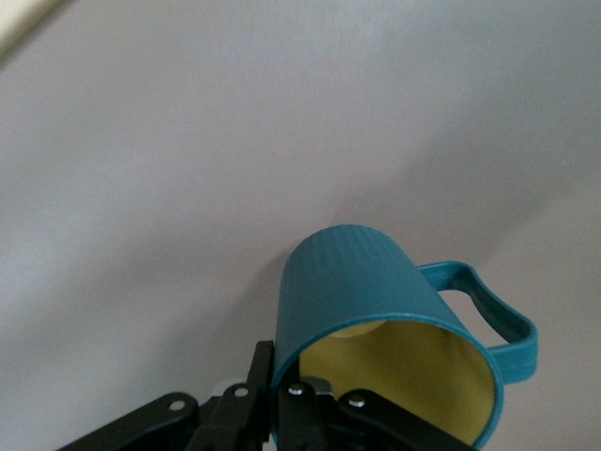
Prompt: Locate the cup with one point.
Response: [394, 343]

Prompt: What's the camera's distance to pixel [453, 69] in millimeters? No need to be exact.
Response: 244

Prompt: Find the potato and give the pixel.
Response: Not in this picture.

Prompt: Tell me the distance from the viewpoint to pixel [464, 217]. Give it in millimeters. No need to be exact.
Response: 279

